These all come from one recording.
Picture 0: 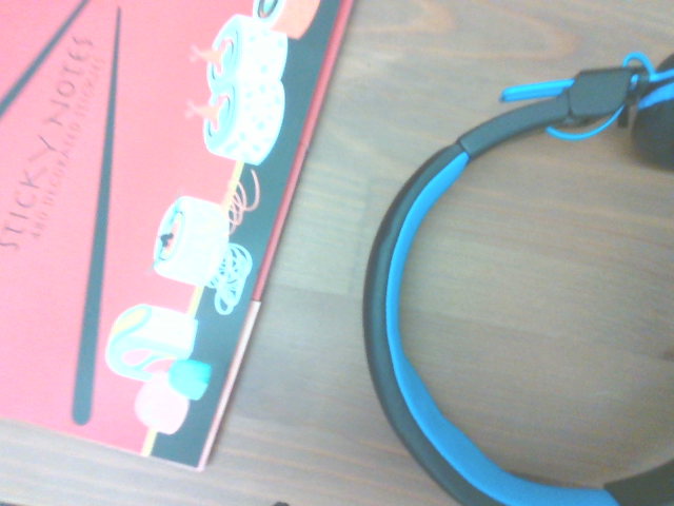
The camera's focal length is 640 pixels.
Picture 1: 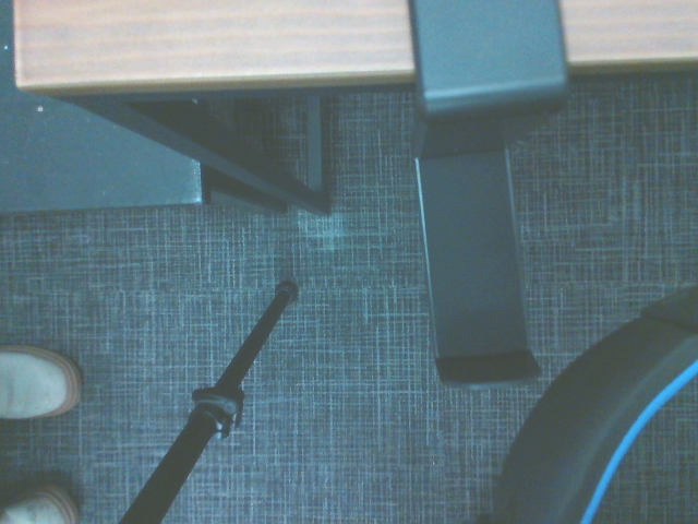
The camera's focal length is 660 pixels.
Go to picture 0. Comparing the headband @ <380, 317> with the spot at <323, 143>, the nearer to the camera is the headband @ <380, 317>.
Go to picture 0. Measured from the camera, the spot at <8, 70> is 8.8 inches away.
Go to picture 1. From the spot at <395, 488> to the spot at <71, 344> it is 20.0 inches.
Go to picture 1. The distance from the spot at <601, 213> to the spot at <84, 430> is 31.3 inches.
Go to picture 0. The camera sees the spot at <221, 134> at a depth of 8.6 inches.
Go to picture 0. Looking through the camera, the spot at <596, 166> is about 9.0 inches away.
